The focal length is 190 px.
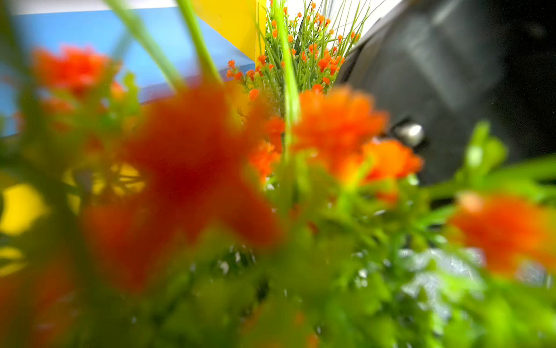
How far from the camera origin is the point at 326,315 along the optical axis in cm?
4.9

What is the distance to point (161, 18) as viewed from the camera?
0.256 meters

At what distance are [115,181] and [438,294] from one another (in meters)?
0.092

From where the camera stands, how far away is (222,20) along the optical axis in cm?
23.0

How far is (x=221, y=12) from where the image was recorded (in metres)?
0.225

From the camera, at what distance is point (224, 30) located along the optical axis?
0.767 ft

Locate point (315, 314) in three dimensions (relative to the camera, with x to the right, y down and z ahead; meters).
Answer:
(0.009, 0.034, 0.049)

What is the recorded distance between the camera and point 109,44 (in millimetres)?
199

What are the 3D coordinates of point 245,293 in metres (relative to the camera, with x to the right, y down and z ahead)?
(-0.009, 0.029, 0.050)

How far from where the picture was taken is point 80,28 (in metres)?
0.213

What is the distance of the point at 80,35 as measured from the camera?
0.671 feet

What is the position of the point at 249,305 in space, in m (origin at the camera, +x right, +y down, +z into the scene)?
(-0.008, 0.032, 0.050)

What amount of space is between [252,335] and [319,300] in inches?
0.70

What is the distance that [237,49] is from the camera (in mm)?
225
